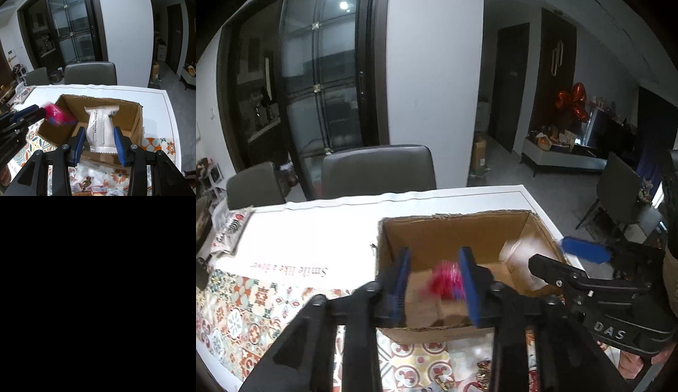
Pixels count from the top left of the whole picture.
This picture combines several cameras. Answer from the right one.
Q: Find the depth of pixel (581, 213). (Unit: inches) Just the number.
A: 63
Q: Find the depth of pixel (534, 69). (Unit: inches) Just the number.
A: 63
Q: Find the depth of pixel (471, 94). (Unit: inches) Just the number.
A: 42
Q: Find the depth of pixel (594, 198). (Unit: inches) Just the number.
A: 71
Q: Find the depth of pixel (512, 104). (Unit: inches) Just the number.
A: 91
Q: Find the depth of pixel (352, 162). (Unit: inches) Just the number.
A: 21
